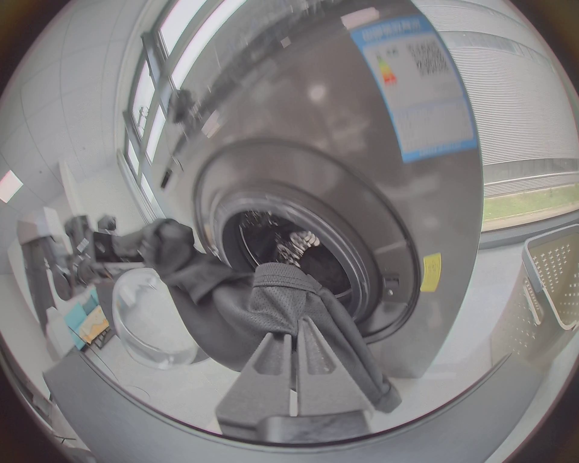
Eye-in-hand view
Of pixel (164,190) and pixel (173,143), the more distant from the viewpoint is pixel (164,190).
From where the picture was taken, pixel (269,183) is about 184 mm away.
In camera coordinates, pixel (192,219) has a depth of 338 mm.
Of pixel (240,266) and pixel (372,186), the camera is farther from pixel (240,266).
